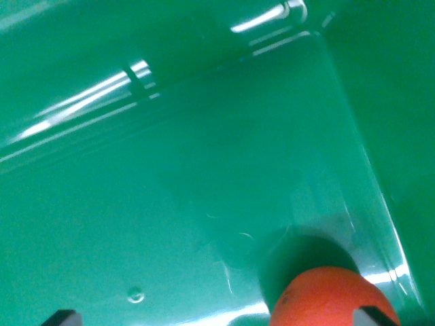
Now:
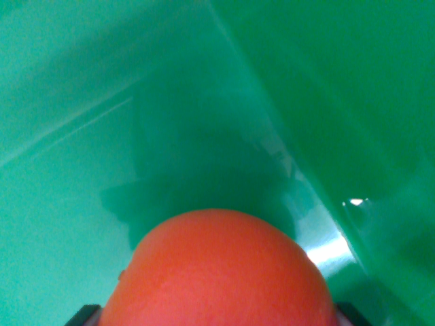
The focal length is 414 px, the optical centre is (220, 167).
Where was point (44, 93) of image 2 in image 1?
[237, 165]
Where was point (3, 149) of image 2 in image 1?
[204, 195]
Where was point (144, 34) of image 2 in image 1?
[307, 138]
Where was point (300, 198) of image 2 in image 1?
[389, 257]
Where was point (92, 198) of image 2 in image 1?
[253, 235]
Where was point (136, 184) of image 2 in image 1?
[282, 230]
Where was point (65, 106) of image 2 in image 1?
[248, 174]
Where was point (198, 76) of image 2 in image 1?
[336, 168]
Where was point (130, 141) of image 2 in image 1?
[284, 202]
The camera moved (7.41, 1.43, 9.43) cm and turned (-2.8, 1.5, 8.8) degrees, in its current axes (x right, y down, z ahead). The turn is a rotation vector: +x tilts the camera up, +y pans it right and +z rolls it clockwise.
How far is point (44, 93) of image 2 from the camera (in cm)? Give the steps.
Same point in image 1: (237, 165)
Lens distortion: small
Without the rotation = (237, 165) rotated by (2.8, -1.5, -8.8) degrees = (224, 143)
Shift in x = 224 − 44 = 180 px
Pixels from centre = 224 − 220 = 4 px
Depth = (focal length × move right − pixels from centre × move ahead) / shift = (414 × 7.41 − 4 × 9.43) / 180 = (3067.74 − 37.72) / 180 = 3030.02 / 180 = 16.8 cm
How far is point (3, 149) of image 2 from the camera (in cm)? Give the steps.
Same point in image 1: (204, 195)
Lens distortion: small
Without the rotation = (204, 195) rotated by (2.8, -1.5, -8.8) degrees = (196, 178)
Shift in x = 196 − 3 = 193 px
Pixels from centre = 196 − 220 = -24 px
Depth = (focal length × move right − pixels from centre × move ahead) / shift = (414 × 7.41 − (-24) × 9.43) / 193 = (3067.74 − (-226.32)) / 193 = 3294.06 / 193 = 17.1 cm
